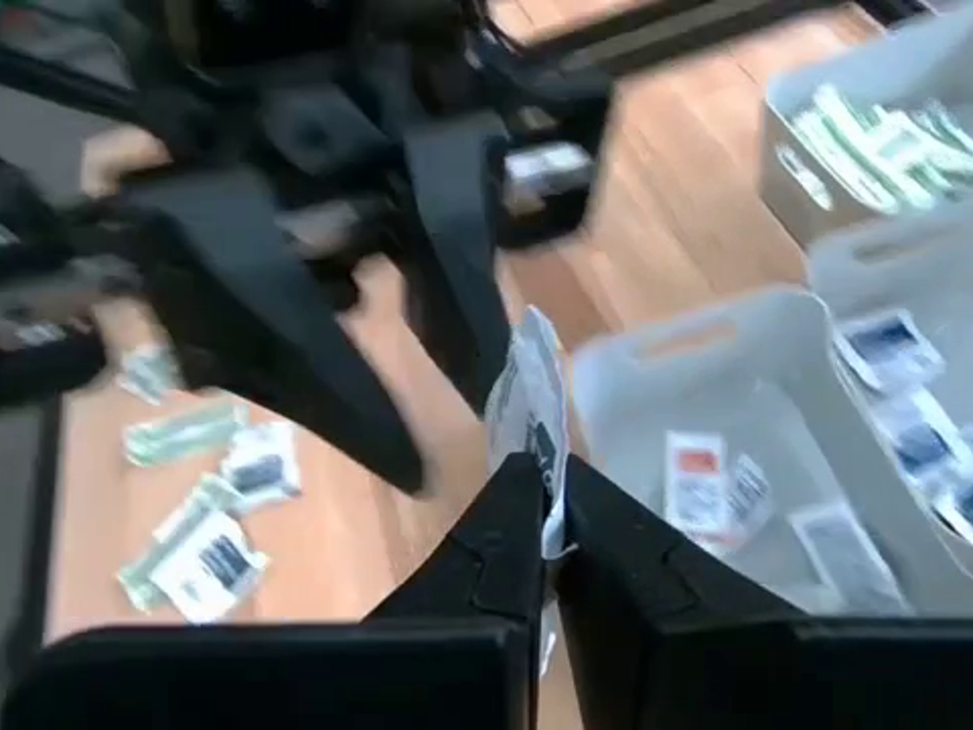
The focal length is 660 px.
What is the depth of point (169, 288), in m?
0.141
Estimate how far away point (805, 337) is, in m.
0.352
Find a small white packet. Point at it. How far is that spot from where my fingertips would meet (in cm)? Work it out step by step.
Where the fingertips would meet: at (553, 477), depth: about 10.9 cm
Small white packet: at (852, 568), depth: about 33.0 cm
Forward = object depth - fingertip depth = 33.0 - 10.9 = 22.1 cm
Right of the fingertips: about 17.3 cm
Down from the fingertips: about 8.4 cm
Total distance = sqrt(forward^2 + right^2 + down^2) = sqrt(22.1^2 + 17.3^2 + 8.4^2) = 29.3 cm
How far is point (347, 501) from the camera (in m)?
0.409
